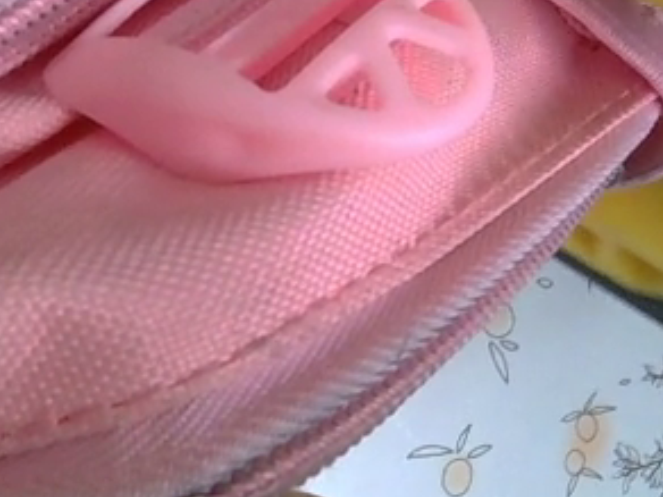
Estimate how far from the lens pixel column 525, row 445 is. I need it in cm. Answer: ~21.0 cm
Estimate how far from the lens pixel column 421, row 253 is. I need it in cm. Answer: ~7.6 cm
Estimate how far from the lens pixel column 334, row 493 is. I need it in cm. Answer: ~18.3 cm
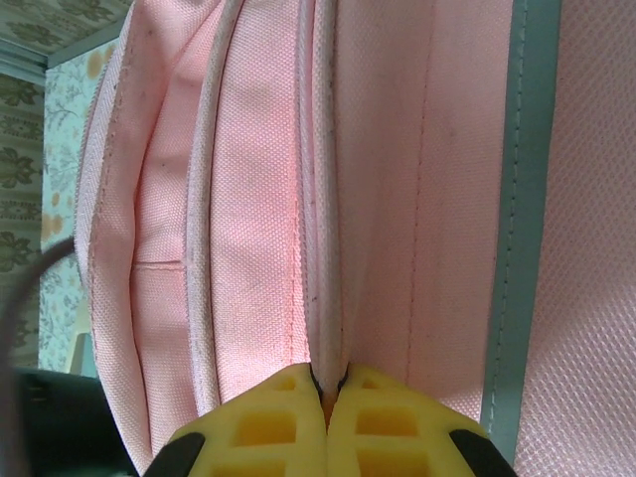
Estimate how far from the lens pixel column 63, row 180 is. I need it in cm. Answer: ~58.4 cm
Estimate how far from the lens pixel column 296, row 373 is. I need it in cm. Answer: ~8.6 cm
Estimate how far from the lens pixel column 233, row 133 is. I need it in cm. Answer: ~10.3 cm
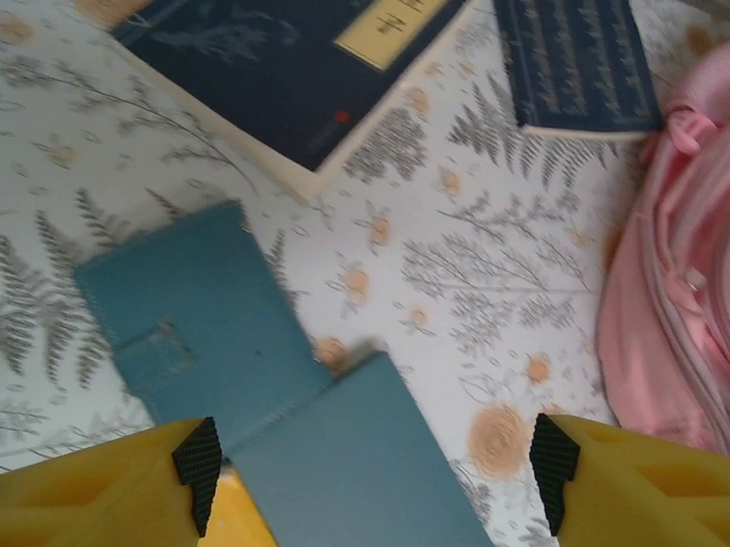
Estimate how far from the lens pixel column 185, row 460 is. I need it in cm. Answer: ~7.8 cm
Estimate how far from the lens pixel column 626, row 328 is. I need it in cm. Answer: ~29.2 cm
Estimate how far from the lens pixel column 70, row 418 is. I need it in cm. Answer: ~19.1 cm
